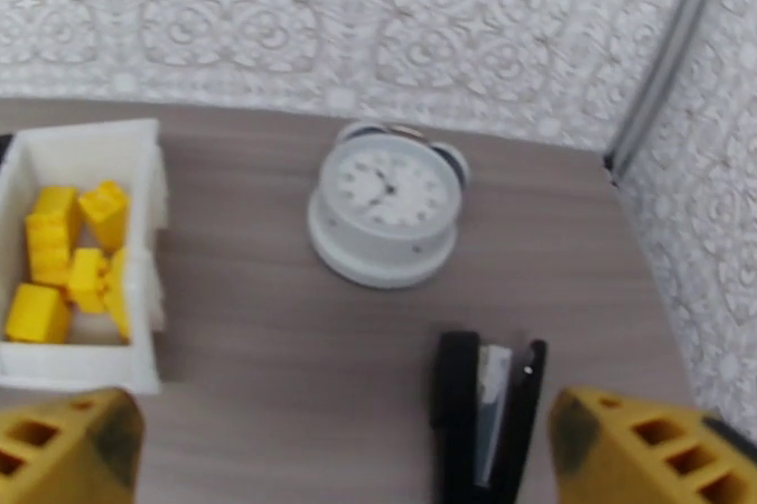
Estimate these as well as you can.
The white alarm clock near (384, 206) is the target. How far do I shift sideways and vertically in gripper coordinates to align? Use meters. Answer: right: 0.021 m, down: 0.074 m
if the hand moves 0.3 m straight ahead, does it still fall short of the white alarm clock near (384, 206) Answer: no
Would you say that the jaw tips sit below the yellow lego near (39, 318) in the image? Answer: yes
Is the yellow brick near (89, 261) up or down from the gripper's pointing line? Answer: down
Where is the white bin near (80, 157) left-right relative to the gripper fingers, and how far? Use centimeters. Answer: left: 20.5 cm
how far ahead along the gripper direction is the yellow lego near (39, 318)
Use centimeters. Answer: 11.3 cm
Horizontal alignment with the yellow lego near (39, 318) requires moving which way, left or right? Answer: left
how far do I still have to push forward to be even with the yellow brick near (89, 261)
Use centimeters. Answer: 16.2 cm
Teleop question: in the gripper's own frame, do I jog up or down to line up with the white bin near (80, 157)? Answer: down
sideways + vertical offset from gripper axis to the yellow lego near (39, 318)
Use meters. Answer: left: 0.196 m, down: 0.092 m
